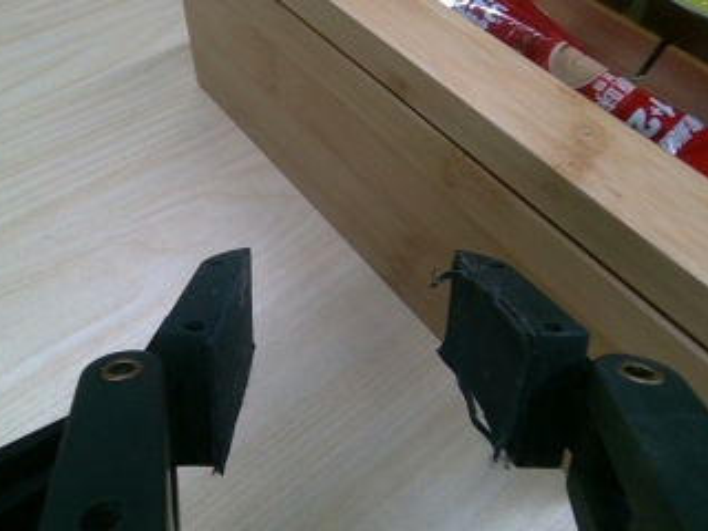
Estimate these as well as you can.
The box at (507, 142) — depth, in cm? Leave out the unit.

10.5

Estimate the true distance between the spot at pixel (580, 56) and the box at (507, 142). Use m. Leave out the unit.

0.046

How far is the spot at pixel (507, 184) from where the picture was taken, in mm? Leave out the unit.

112

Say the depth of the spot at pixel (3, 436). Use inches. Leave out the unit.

5.5

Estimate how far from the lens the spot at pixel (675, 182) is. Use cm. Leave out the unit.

10.0

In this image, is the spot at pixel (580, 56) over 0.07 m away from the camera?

Yep

